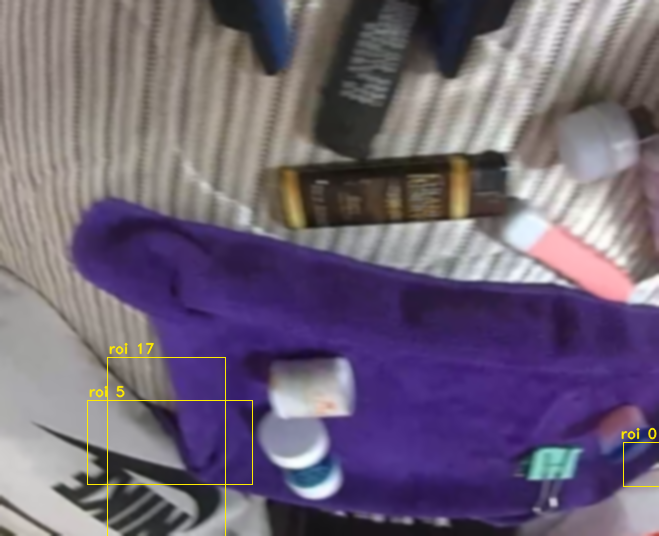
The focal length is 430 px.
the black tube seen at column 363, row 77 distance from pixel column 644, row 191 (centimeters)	12
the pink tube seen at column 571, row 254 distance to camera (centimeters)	14
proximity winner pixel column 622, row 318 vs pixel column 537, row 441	pixel column 622, row 318
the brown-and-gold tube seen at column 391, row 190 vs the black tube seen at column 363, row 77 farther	brown-and-gold tube
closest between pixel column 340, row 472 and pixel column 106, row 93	pixel column 106, row 93
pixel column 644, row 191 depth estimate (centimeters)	13
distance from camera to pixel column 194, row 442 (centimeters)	23
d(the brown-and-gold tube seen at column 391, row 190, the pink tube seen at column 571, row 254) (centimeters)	7
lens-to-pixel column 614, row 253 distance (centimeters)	15
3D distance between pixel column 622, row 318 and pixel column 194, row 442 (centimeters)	23
